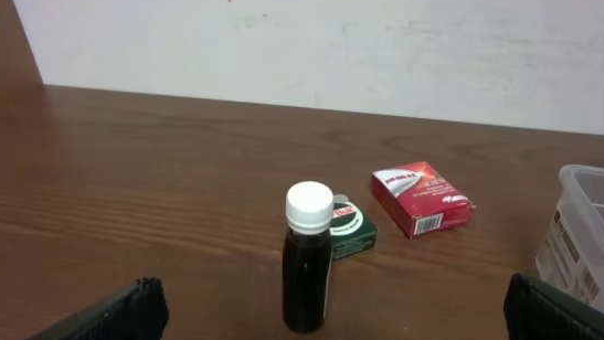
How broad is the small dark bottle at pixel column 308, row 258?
Just about 3.1 cm.
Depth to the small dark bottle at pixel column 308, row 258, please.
It's 22.2 cm away.
